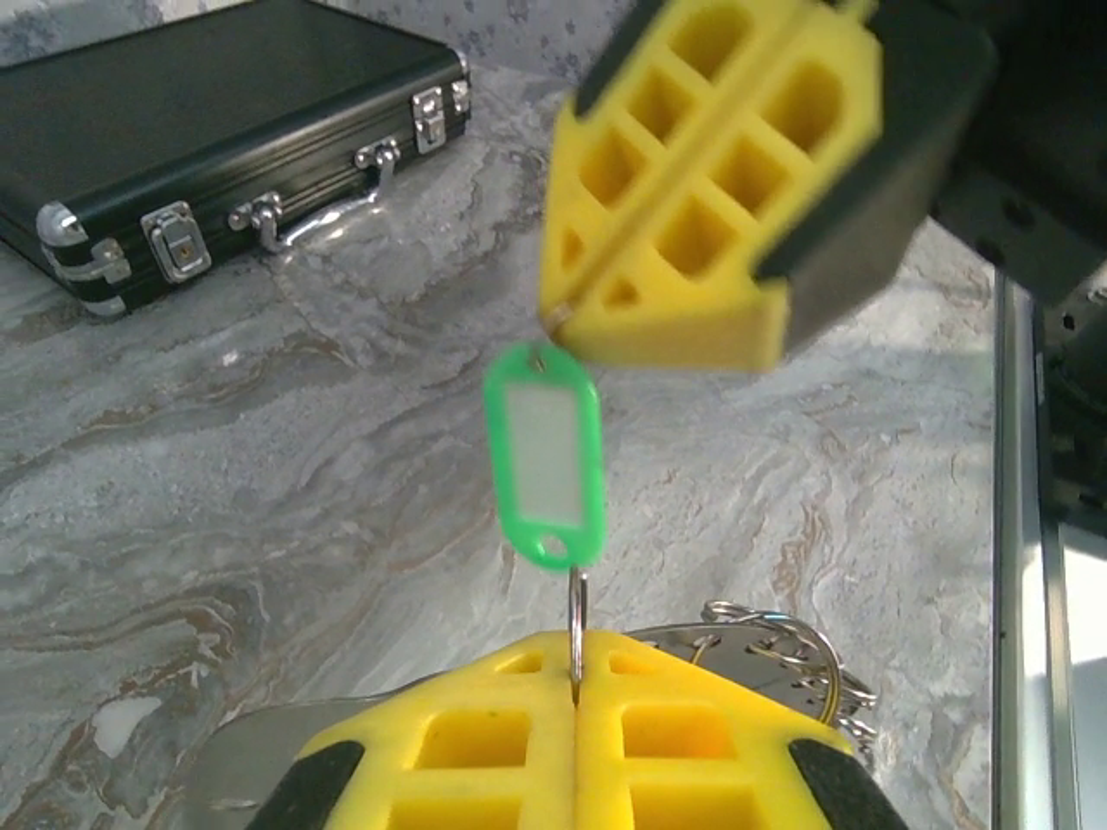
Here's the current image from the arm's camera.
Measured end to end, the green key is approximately 4.1 centimeters.
